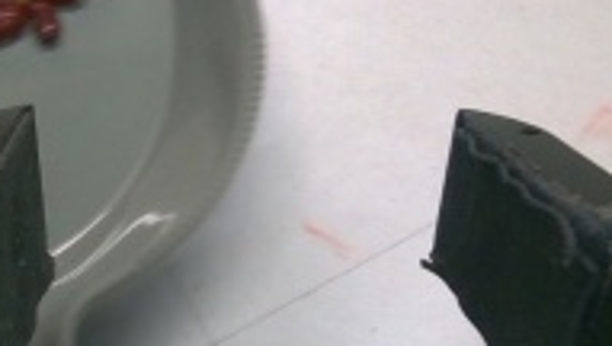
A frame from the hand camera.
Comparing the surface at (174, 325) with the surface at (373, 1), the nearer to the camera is the surface at (174, 325).
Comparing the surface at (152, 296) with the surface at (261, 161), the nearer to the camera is the surface at (152, 296).
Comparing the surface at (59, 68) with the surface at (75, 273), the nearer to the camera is the surface at (75, 273).
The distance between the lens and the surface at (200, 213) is seventeen centimetres.
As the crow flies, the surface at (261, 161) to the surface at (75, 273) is six centimetres.
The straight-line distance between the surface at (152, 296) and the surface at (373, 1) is thirteen centimetres.
